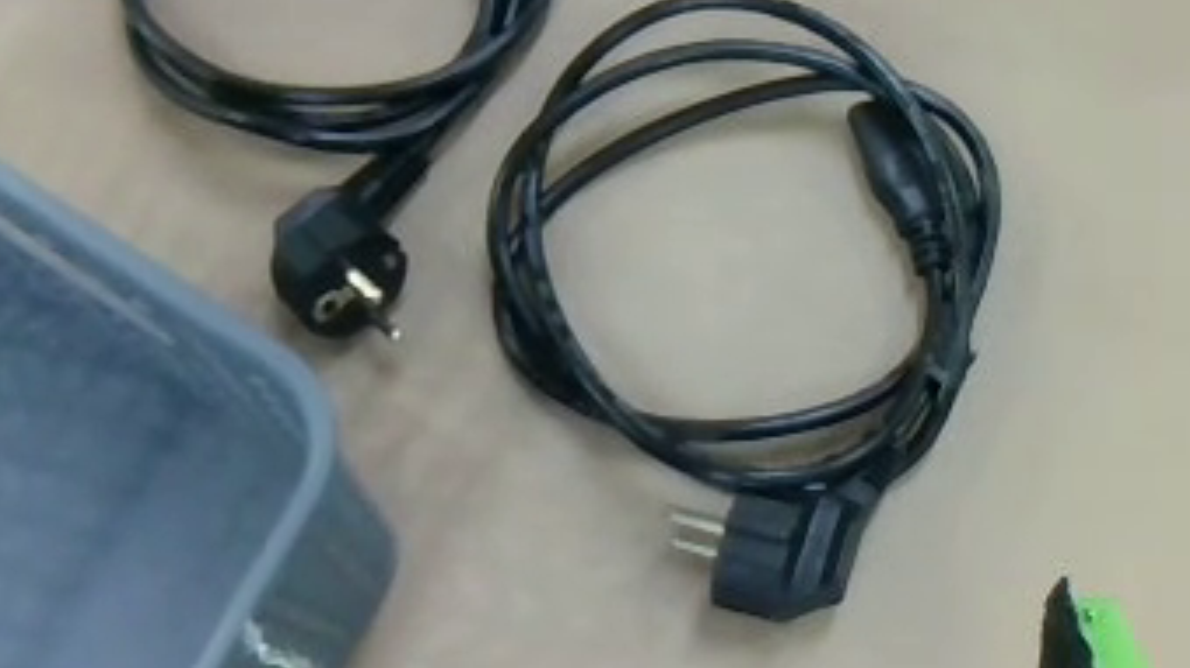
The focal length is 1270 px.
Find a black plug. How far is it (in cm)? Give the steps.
Pixel: (778, 550)
Edges: (774, 494), (789, 619)
Size in the image = sqrt((789 - 774)^2 + (619 - 494)^2) = 126 px
Physical size: about 3.4 cm
Distance from the camera = focal length * physical size / size in the image = 1270 * 3.4 / 126 = 34.3 cm
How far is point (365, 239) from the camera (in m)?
0.361
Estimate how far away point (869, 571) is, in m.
0.368
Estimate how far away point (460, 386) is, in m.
0.380
